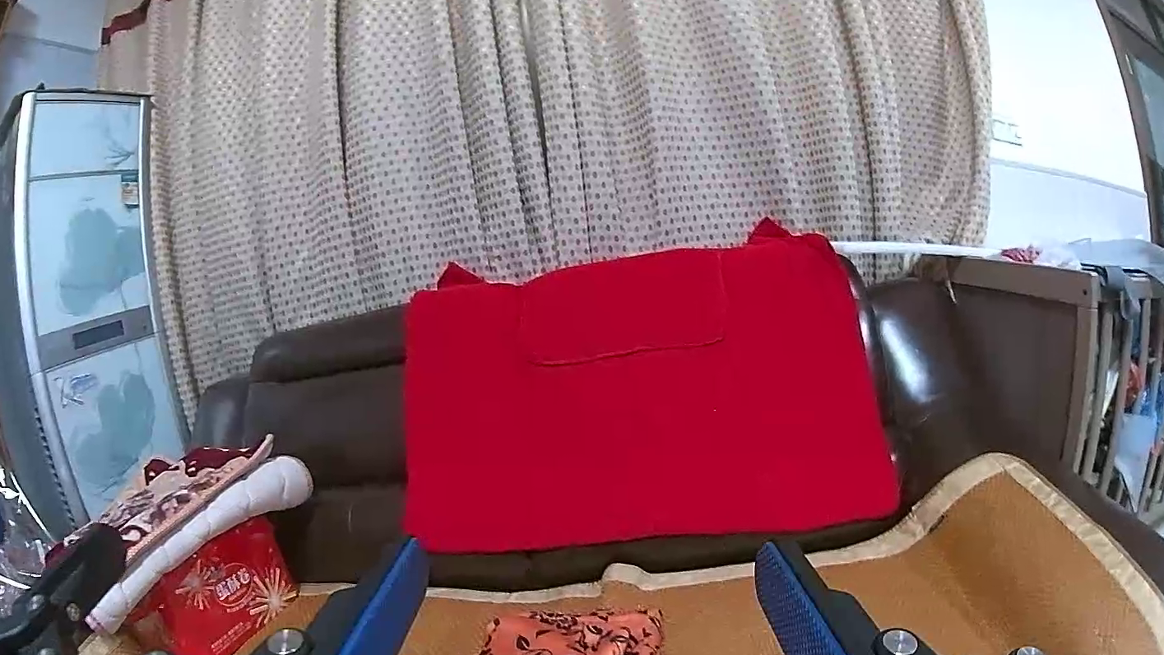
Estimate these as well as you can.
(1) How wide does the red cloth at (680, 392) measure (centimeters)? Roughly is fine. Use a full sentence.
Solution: The real-world width of the red cloth at (680, 392) is close to 52 centimeters.
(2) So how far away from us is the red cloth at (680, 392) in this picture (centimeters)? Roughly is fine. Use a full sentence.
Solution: The distance between the lens and the red cloth at (680, 392) is 89 centimeters.
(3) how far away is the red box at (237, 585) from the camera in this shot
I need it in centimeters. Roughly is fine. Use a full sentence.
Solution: Along the camera's viewing axis, the red box at (237, 585) is 70 centimeters out.
